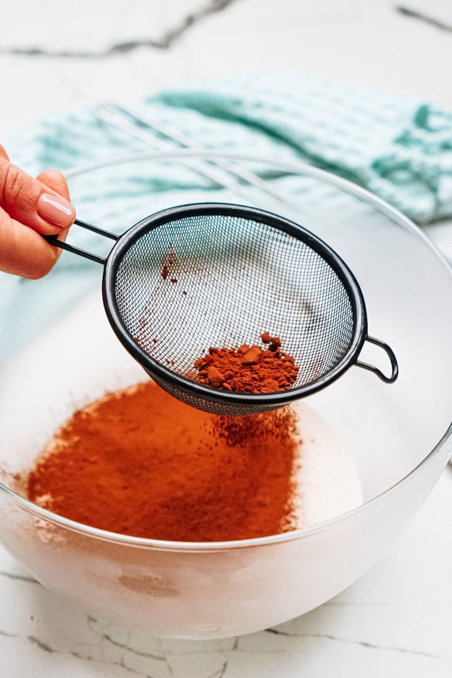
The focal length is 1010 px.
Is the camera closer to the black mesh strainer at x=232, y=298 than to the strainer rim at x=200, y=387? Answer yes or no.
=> no
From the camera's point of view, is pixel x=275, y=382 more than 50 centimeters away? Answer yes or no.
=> no
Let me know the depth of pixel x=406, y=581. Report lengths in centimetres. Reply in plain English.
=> The distance from the camera to pixel x=406, y=581 is 36.8 centimeters.
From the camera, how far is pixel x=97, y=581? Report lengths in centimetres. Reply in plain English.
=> Seen from the camera, pixel x=97, y=581 lies at a depth of 31.3 centimeters.
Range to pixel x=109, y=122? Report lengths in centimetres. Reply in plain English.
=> The distance between the lens and pixel x=109, y=122 is 50.7 centimeters.
